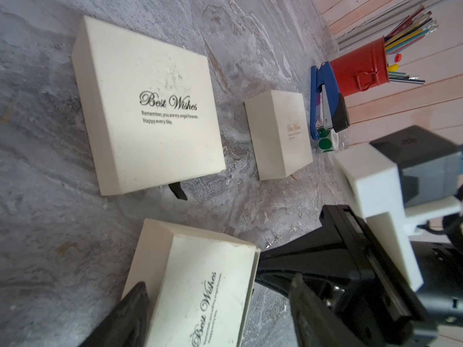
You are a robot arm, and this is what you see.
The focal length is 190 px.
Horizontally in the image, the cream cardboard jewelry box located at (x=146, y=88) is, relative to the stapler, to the left.
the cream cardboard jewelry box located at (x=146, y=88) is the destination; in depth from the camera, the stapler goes closer
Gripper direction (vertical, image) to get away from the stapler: down.
